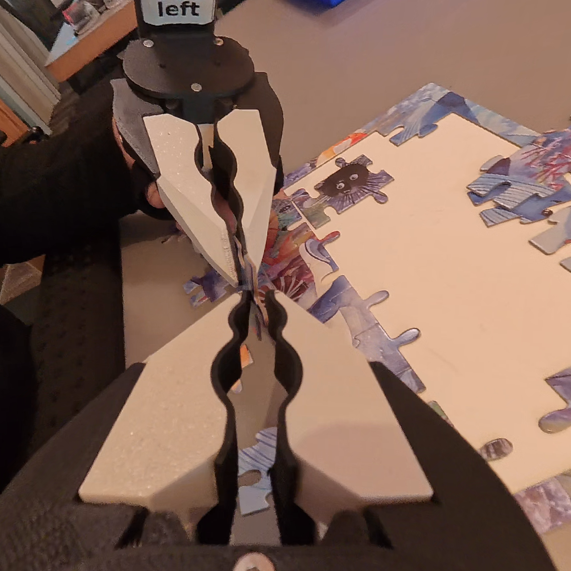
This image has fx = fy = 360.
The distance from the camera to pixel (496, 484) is 6.5 cm.
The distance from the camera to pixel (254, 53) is 55.6 cm.
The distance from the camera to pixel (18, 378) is 26.4 cm.
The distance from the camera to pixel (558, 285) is 19.7 cm.
